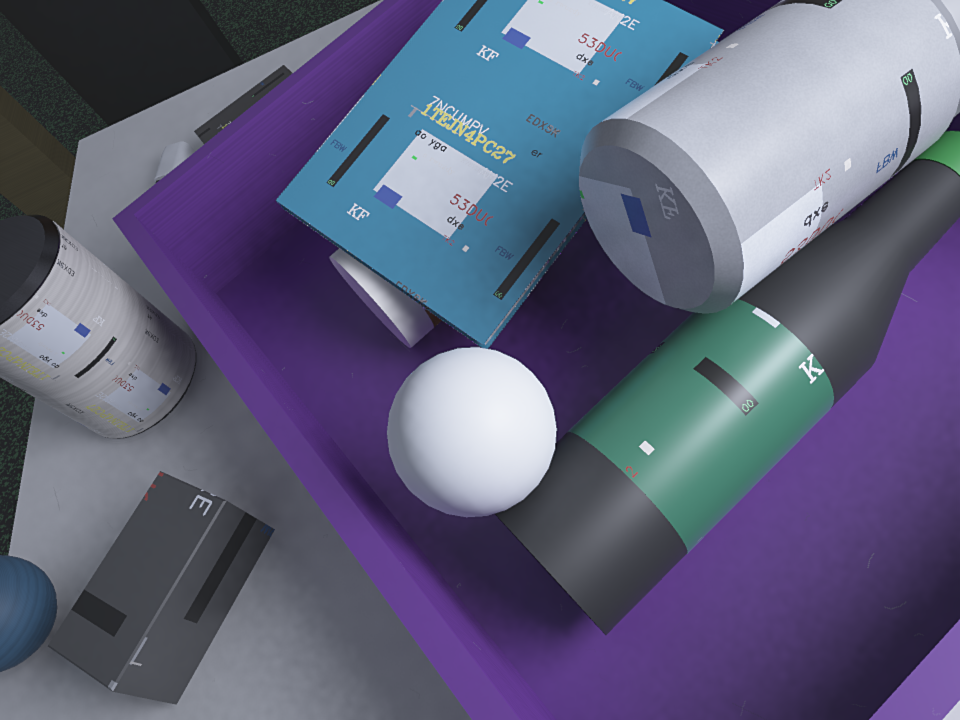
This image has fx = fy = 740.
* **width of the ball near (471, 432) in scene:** 0.054 m
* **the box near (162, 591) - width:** 0.058 m
